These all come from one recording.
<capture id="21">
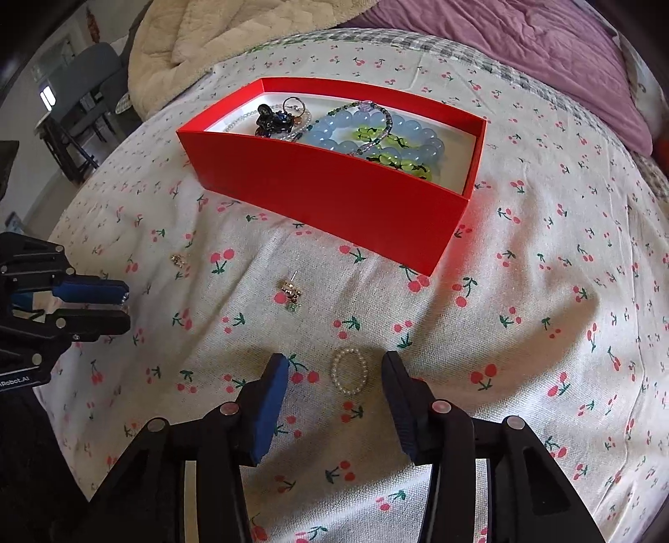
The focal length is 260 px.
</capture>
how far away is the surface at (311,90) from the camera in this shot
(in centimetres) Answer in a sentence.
The surface at (311,90) appears at a camera distance of 14.7 cm.
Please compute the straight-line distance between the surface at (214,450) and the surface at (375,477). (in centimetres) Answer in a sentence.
In the real scene, the surface at (214,450) and the surface at (375,477) are separated by 6.7 cm, point to point.
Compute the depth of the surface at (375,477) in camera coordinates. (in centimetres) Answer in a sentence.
From where the picture was taken, the surface at (375,477) is about 8.7 cm away.
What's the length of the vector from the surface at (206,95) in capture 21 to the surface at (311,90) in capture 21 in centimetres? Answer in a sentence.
Measured point to point, the surface at (206,95) in capture 21 and the surface at (311,90) in capture 21 are 23.7 cm apart.
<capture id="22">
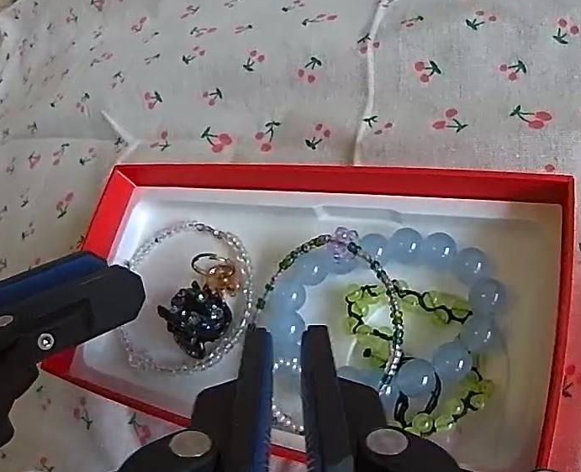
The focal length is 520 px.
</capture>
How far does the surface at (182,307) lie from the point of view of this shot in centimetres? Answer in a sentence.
Relative to the camera, the surface at (182,307) sits at a depth of 17.6 cm.
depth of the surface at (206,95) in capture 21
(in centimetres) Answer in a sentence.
Judging by eye, the surface at (206,95) in capture 21 is 25.2 cm from the camera.
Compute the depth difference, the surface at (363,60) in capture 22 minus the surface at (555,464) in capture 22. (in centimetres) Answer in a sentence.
Seen from the camera, the surface at (363,60) in capture 22 lies further off than the surface at (555,464) in capture 22 by about 8.8 cm.
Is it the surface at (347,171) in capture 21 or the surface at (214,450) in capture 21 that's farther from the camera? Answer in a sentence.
Ranking the surface at (347,171) in capture 21 and the surface at (214,450) in capture 21 by depth, the farther comes out as the surface at (347,171) in capture 21.
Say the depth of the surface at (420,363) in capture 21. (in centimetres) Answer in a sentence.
The surface at (420,363) in capture 21 appears at a camera distance of 10.8 cm.
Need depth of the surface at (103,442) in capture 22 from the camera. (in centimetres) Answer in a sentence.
The scene depth at the surface at (103,442) in capture 22 is 21.6 cm.
